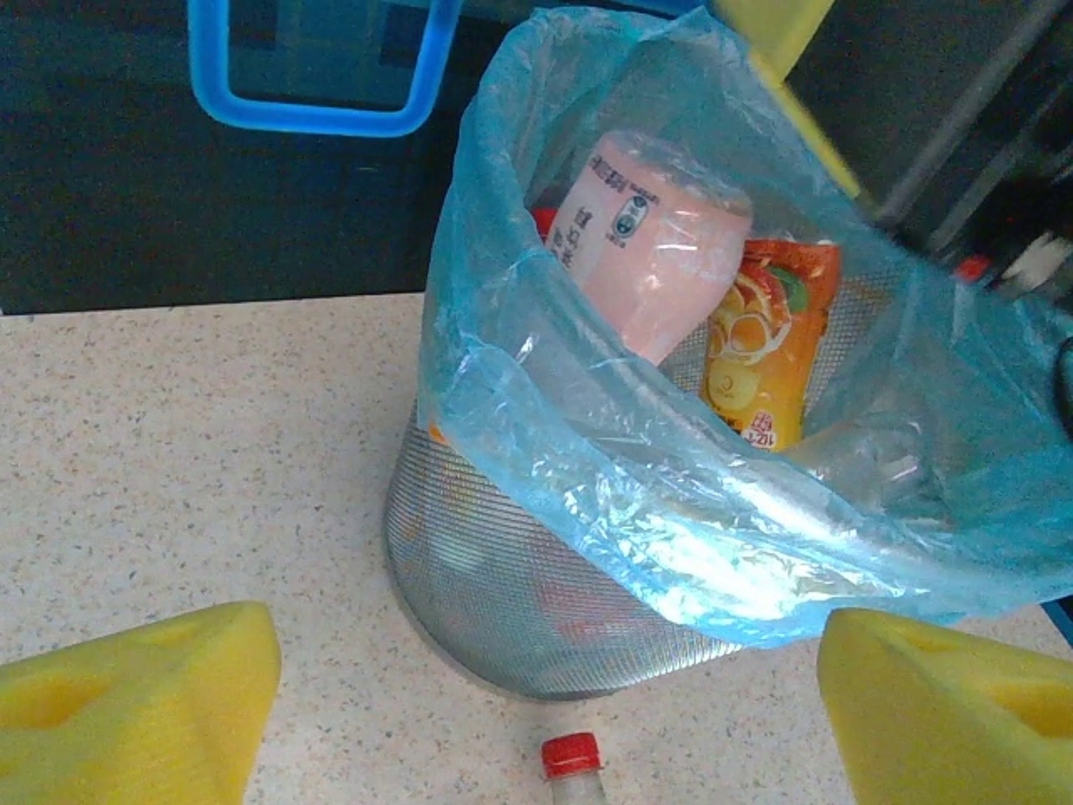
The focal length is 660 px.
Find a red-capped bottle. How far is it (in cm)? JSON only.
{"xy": [572, 755], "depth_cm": 33.2}
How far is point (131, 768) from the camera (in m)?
0.064
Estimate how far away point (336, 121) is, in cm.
37.6
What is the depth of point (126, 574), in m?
0.342
